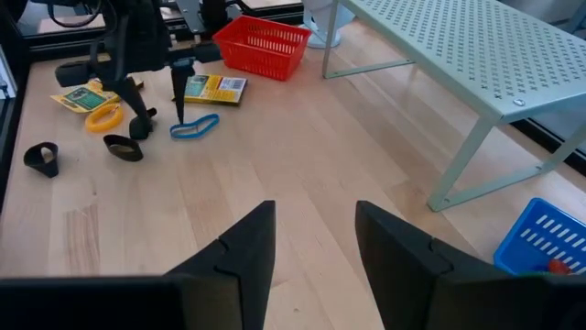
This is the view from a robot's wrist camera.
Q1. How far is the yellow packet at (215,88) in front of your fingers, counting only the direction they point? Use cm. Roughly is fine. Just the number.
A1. 41

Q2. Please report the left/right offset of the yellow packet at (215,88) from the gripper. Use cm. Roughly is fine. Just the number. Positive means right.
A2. -14

